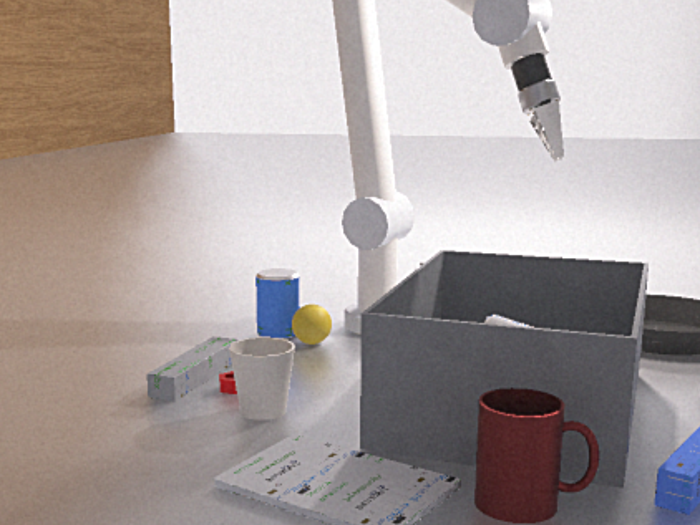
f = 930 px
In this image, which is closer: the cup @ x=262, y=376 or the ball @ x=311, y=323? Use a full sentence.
Of the cup @ x=262, y=376 and the ball @ x=311, y=323, the one in front from the camera's view is the cup.
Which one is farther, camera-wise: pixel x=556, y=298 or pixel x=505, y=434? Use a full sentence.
Between pixel x=556, y=298 and pixel x=505, y=434, the object deeper in the scene is pixel x=556, y=298.
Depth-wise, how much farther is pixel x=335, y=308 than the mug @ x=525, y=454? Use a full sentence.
The distance from the camera to pixel x=335, y=308 exceeds that to the mug @ x=525, y=454 by 83.9 cm.
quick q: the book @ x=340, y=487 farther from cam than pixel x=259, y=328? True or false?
False.
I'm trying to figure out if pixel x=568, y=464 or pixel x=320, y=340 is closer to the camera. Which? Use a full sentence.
Looking at pixel x=568, y=464 and pixel x=320, y=340, what sits nearer the lens is pixel x=568, y=464.
